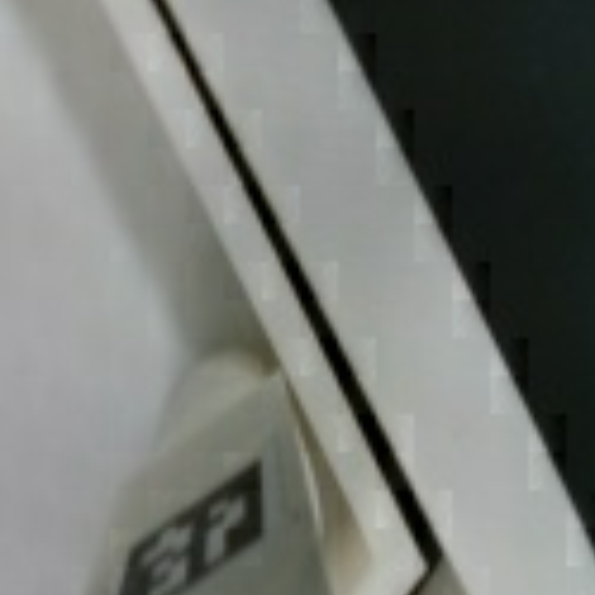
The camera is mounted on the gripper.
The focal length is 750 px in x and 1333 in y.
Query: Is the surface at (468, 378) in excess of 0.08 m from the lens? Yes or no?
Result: Yes
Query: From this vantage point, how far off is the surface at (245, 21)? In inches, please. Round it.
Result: Approx. 5 in
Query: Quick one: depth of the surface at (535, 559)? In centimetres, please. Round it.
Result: Approx. 15 cm
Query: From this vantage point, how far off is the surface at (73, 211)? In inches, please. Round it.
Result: Approx. 6 in
